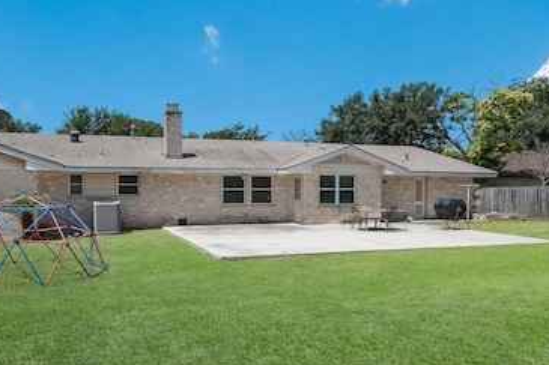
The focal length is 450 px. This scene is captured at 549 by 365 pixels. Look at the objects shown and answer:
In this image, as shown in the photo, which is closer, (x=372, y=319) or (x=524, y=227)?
(x=372, y=319)

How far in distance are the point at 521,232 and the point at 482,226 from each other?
2.51 metres

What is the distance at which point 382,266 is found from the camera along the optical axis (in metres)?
9.12

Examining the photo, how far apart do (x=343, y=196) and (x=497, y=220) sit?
8405 mm

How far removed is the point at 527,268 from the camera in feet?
30.5

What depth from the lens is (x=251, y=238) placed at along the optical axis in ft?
44.8

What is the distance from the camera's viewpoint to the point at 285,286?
7.26 meters

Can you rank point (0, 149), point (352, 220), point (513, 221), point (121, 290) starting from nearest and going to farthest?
1. point (121, 290)
2. point (0, 149)
3. point (352, 220)
4. point (513, 221)

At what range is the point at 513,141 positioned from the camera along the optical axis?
31159 mm

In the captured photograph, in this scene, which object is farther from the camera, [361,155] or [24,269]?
[361,155]

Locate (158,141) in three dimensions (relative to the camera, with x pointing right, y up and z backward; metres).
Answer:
(-5.75, 1.98, -21.55)

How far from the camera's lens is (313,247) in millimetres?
11629

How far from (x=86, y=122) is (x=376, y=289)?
39382mm

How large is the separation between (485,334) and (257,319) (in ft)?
8.08

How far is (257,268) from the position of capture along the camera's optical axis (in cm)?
880

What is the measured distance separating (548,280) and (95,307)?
736 centimetres

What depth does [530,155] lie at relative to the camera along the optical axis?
107ft

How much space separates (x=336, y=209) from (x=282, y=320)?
46.9 ft

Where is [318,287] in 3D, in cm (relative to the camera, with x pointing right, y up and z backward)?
(66, -168, -717)

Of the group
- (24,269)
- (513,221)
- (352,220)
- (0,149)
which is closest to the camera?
(24,269)

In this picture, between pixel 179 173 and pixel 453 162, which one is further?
pixel 453 162

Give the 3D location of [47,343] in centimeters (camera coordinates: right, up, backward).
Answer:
(-236, -168, -434)

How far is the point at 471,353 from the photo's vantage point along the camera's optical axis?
444cm
